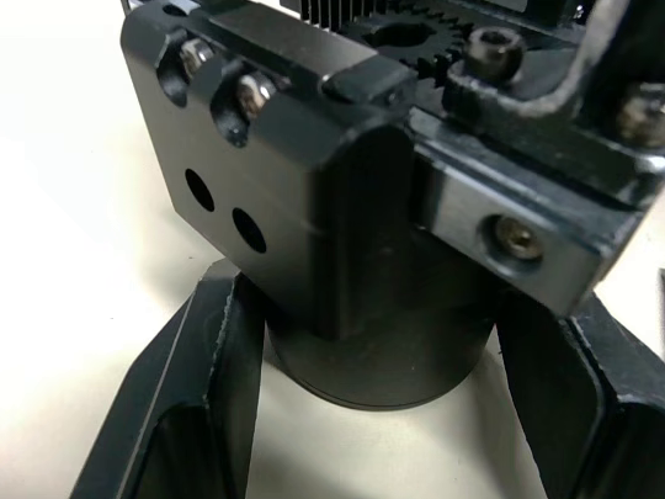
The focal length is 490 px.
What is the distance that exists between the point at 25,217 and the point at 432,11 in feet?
0.368

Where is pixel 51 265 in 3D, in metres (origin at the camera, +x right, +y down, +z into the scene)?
(-0.066, 0.004, 0.112)

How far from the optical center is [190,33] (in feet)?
0.188

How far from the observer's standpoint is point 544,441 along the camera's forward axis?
7.1cm

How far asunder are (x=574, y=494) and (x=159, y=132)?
0.244 ft

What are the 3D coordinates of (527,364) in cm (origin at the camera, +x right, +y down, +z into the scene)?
(3.1, 1.8, 7.6)

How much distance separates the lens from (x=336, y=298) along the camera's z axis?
0.055 m

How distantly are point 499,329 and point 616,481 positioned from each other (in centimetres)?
2.9

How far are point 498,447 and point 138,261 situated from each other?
86 mm

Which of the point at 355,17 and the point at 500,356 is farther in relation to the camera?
the point at 500,356

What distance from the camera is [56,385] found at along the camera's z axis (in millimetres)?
93

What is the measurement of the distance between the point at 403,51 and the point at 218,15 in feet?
0.079

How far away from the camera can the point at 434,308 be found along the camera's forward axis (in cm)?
6.6

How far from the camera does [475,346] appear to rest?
0.081 m

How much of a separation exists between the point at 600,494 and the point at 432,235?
4.2 centimetres

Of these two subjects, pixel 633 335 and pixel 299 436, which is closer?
pixel 633 335

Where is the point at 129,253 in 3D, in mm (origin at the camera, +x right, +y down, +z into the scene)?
(-48, 1, 114)

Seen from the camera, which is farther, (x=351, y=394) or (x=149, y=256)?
(x=149, y=256)

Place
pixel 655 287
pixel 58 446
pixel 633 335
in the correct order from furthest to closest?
pixel 655 287
pixel 58 446
pixel 633 335

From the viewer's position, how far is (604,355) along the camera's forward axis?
0.200 feet

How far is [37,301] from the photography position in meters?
0.106

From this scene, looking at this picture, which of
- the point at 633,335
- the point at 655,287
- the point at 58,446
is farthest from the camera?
the point at 655,287

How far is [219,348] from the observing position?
0.211 ft
